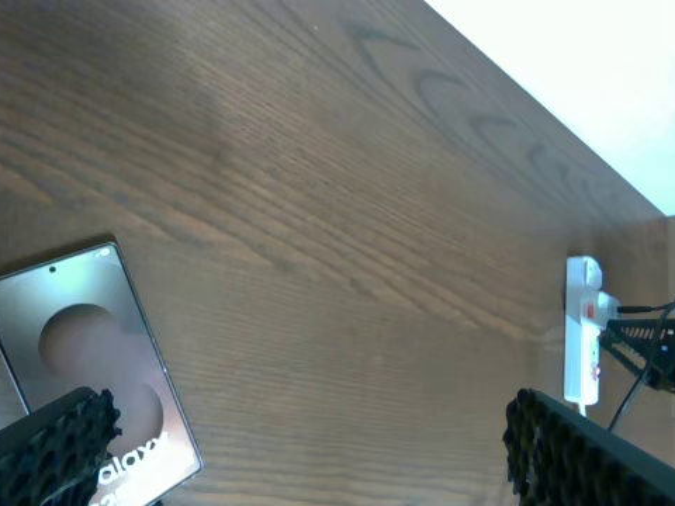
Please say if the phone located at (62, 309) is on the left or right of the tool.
Left
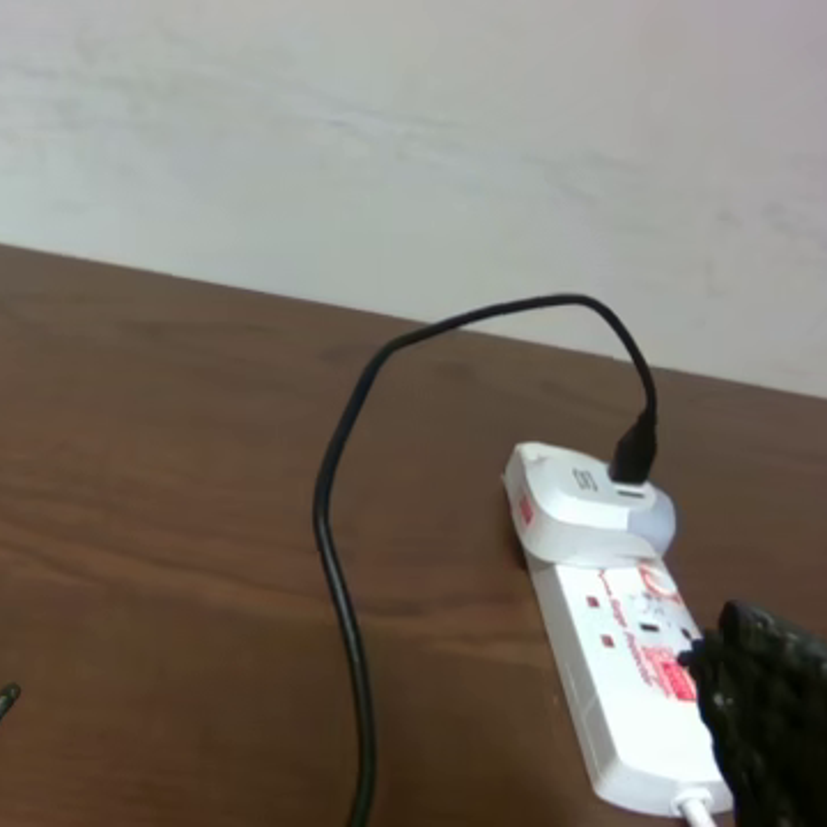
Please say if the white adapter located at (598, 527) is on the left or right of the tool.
Right
